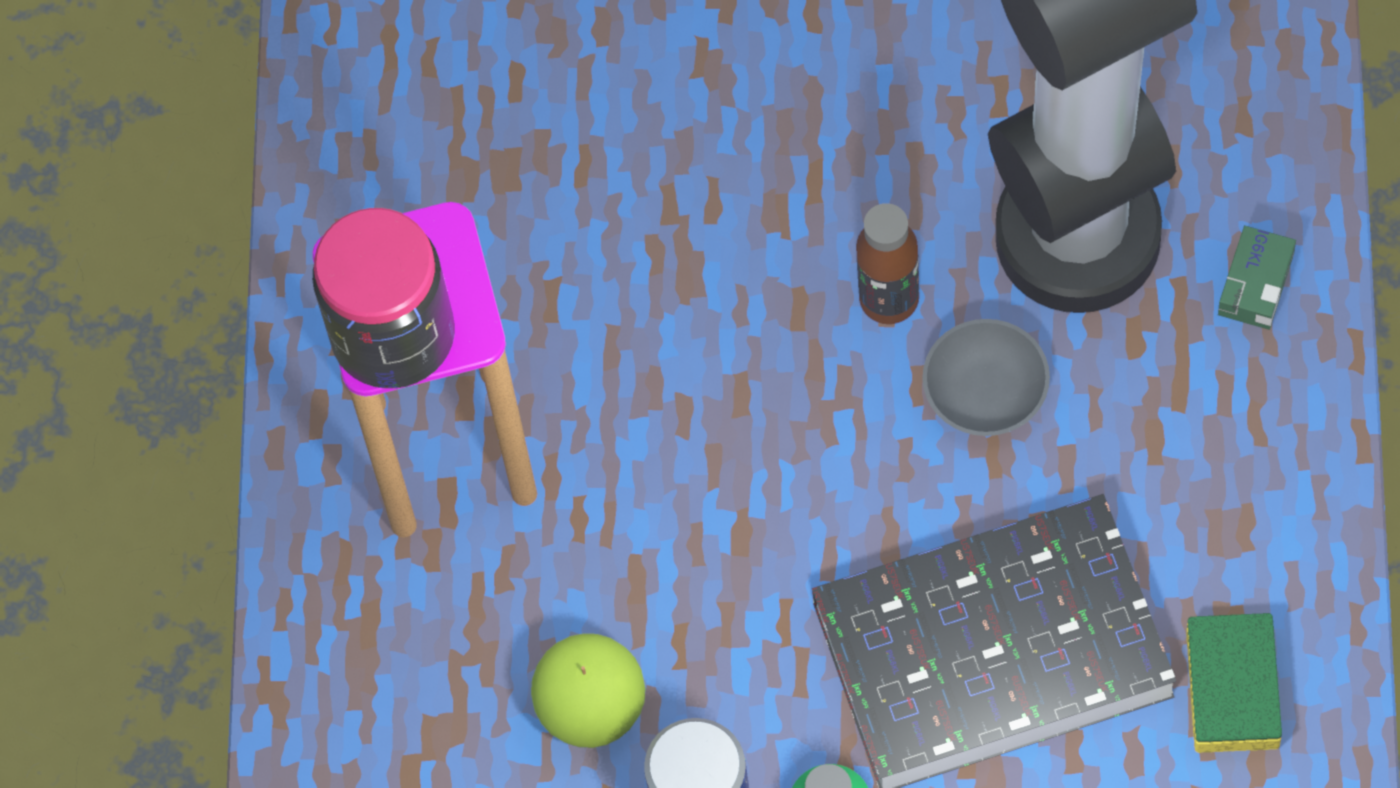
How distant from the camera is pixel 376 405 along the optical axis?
320.0cm

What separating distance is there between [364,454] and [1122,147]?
1.893 ft

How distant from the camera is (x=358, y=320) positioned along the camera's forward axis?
3.07 meters

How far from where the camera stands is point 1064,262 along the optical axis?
3.42 metres

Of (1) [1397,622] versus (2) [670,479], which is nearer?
(2) [670,479]

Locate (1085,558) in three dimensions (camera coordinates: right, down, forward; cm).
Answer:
(26.1, 11.1, 334.1)

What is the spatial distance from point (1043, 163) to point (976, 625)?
1.034 feet

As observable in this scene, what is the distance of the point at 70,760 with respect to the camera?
4146 millimetres

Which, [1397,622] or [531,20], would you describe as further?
[1397,622]

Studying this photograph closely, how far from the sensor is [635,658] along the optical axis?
3322 millimetres

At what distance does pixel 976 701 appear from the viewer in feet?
10.85

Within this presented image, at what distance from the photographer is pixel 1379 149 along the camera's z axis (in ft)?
14.10

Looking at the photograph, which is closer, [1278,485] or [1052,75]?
[1052,75]

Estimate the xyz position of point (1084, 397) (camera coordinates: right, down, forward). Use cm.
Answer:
(26.7, 0.2, 342.3)

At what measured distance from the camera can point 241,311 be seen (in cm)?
429.7

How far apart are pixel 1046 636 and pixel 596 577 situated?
0.32m

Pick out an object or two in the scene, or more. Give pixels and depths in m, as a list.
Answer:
- bowl (986, 377): 3.428 m
- box (1256, 277): 3.424 m

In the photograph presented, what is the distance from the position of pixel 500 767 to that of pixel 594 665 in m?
0.11
